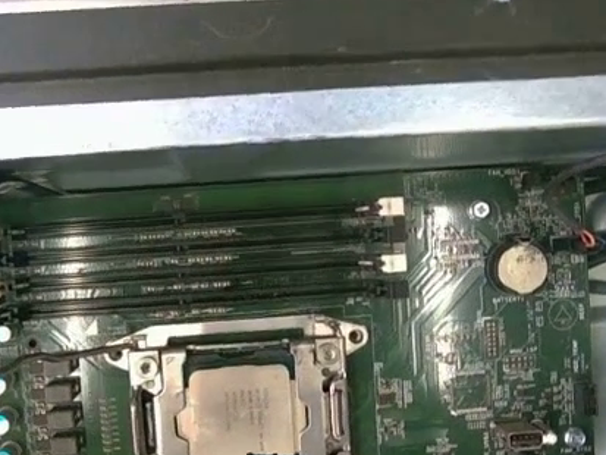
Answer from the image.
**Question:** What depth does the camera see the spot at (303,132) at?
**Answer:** About 8.0 cm.

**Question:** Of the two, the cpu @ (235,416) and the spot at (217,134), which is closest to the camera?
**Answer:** The spot at (217,134).

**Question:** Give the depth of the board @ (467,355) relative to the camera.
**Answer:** About 24.0 cm.

